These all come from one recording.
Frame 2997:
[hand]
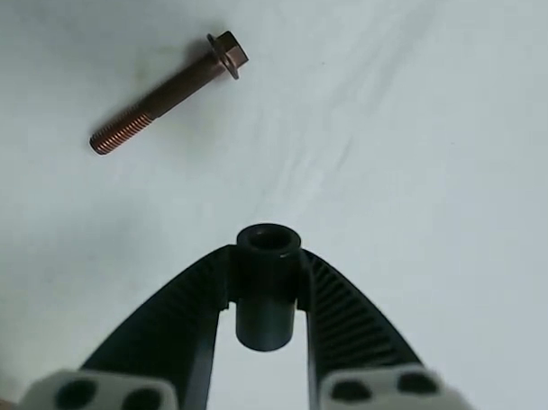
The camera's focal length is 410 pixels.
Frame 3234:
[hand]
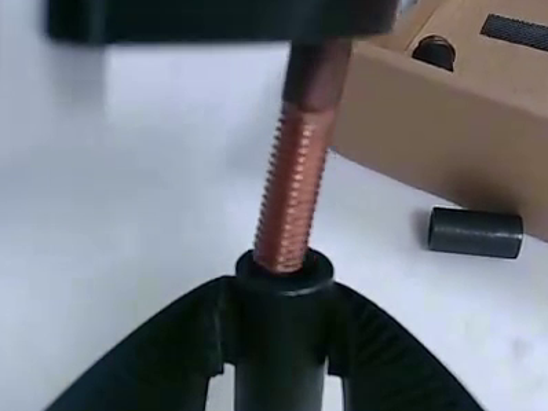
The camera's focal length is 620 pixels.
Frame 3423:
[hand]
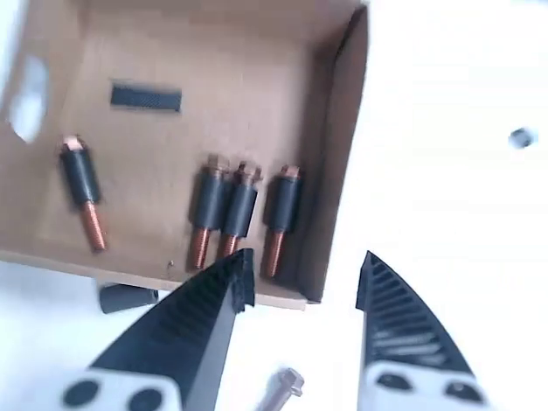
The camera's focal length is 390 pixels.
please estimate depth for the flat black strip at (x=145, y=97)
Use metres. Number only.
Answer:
0.274
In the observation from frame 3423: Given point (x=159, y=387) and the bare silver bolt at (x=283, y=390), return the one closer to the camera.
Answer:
point (x=159, y=387)
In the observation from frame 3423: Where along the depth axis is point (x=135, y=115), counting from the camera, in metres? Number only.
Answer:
0.274
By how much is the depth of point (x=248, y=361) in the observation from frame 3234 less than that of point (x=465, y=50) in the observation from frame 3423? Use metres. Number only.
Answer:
0.163
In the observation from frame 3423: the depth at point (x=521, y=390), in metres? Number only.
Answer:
0.268
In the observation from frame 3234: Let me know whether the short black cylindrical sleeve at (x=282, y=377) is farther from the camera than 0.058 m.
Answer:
yes
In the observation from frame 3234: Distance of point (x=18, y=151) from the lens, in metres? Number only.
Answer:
0.303
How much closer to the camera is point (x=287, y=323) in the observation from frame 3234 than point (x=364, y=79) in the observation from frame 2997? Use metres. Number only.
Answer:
0.055
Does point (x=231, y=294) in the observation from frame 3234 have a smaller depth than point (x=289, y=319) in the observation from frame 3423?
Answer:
yes
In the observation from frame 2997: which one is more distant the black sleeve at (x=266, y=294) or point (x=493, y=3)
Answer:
point (x=493, y=3)
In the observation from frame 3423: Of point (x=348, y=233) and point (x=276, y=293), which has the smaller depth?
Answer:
point (x=276, y=293)
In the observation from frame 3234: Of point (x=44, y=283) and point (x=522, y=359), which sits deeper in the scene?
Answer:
point (x=44, y=283)
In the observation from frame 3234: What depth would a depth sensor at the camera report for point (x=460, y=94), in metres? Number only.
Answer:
0.213
